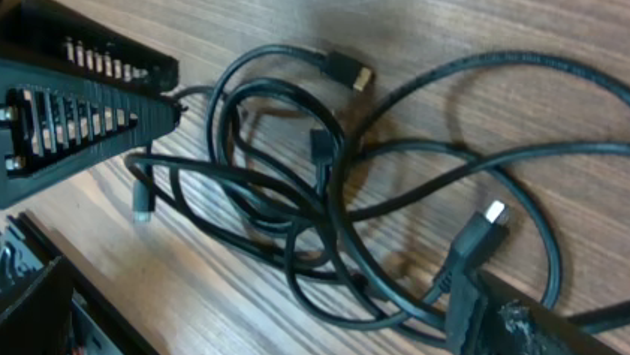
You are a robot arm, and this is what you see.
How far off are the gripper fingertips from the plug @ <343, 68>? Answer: I estimate 0.187 m.
